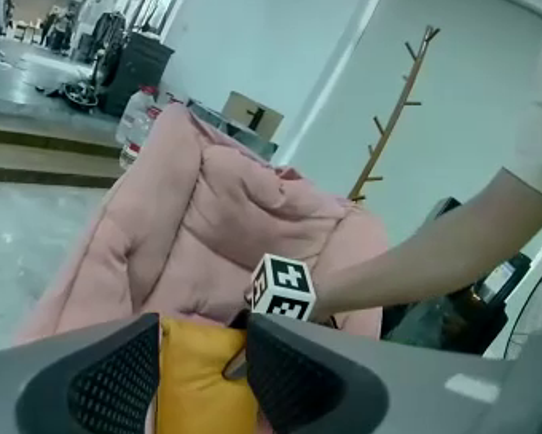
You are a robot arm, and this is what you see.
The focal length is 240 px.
depth from camera for the pink lounger at pixel 198,216
Use centimeters. Return JSON. Answer: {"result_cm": 48.8}
Please compute the straight-line distance between the pink lounger at pixel 198,216 and point 289,193. Use centimeters. Return JSON. Answer: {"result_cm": 20.6}
What is the distance between the camera and point 219,149? Use centimeters. Return JSON. Answer: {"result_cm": 50.7}
what is distance of point 169,139 to the camera
Use centimeters. Return JSON. Answer: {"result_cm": 41.4}
If I'm looking through this camera, how far away is point 2,272? Use centimeters. Return JSON. Answer: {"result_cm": 55.7}
Guess how far point 289,193 is from the lens. Use centimeters. Return JSON. Answer: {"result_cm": 54.4}
